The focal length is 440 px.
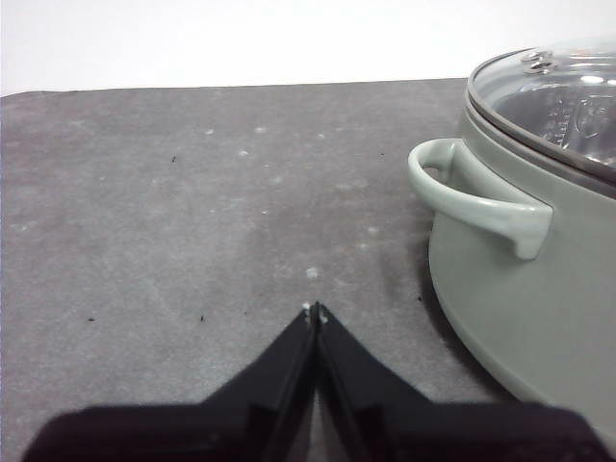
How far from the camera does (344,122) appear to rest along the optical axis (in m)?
0.578

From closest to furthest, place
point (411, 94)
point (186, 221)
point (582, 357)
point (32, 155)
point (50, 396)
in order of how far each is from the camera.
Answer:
point (582, 357)
point (50, 396)
point (186, 221)
point (32, 155)
point (411, 94)

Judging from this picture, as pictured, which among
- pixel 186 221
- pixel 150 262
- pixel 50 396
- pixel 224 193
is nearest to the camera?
pixel 50 396

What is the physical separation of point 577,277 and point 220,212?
298 millimetres

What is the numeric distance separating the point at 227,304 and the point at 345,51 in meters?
0.552

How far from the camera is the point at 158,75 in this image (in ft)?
2.299

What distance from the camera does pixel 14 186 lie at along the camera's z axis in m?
0.442

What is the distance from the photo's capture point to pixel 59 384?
0.247 metres

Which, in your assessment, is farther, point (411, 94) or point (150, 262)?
point (411, 94)

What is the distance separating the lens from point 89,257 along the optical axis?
0.343 metres

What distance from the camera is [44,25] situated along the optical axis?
0.647 m

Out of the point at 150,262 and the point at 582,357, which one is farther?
the point at 150,262

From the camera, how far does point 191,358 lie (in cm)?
26.1

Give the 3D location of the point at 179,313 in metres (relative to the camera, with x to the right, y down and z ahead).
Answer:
(-0.090, 0.054, 0.291)

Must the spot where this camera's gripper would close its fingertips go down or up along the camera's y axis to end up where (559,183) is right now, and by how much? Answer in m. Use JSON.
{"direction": "up", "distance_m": 0.045}

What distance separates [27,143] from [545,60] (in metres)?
0.556

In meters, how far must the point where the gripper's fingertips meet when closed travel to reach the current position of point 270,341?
0.146

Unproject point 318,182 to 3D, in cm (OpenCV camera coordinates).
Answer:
(0.3, -5.0, 44.4)

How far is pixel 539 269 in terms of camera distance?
177mm

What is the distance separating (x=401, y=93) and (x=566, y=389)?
1.838 ft

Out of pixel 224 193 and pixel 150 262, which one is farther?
pixel 224 193

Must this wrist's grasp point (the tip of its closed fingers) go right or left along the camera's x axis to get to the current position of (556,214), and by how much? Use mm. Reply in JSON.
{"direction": "right", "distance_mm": 91}

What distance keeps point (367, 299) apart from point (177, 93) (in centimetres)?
52.9

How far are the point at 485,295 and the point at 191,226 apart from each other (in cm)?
25.4

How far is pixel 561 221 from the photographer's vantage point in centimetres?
16.4

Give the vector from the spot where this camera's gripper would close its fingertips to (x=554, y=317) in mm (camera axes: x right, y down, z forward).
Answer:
(97, 8, 45)

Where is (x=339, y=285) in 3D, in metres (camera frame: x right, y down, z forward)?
(0.017, 0.039, 0.313)
